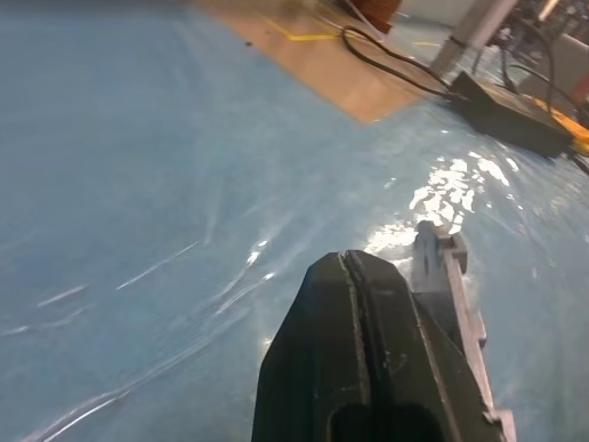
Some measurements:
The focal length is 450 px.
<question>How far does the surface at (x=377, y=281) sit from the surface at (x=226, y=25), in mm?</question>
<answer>around 476 millimetres</answer>
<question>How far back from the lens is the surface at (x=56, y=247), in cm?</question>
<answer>around 17.4 centimetres</answer>
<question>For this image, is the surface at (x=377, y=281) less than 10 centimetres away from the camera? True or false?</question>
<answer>true</answer>
